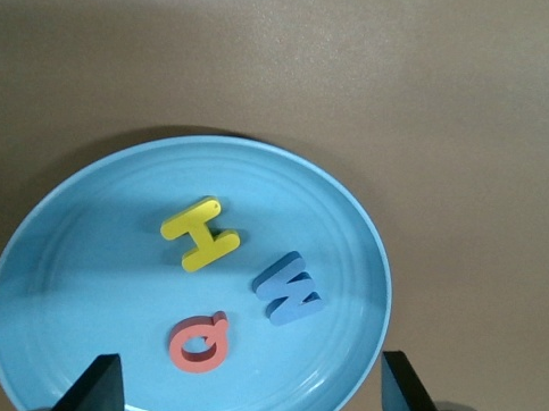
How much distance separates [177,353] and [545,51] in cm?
26.0

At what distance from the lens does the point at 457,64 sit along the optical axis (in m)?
0.228

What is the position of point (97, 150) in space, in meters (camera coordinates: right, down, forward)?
(-0.083, -0.026, 0.207)

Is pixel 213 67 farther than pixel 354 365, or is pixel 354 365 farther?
pixel 354 365

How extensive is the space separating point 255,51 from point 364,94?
0.060m

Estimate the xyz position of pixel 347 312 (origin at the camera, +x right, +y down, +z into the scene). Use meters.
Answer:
(0.043, 0.063, 0.257)

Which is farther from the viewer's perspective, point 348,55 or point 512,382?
point 512,382

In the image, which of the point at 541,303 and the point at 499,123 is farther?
the point at 541,303

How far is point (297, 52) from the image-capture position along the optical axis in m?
0.210

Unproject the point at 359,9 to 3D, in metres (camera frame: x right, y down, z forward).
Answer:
(0.041, -0.094, 0.209)

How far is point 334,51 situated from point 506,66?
0.323ft

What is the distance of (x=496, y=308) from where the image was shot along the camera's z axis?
29.1cm

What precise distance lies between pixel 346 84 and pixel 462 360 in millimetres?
209

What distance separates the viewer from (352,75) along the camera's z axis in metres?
0.219

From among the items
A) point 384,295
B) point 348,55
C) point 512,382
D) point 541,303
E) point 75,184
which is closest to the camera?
point 75,184

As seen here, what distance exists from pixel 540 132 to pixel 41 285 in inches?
11.13

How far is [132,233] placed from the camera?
0.220 meters

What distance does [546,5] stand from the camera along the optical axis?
0.226 m

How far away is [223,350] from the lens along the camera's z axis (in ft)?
0.805

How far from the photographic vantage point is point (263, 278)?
0.240 m

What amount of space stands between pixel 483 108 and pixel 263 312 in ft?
0.551

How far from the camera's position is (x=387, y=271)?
0.752 feet

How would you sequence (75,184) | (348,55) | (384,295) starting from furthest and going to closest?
(384,295) > (348,55) > (75,184)
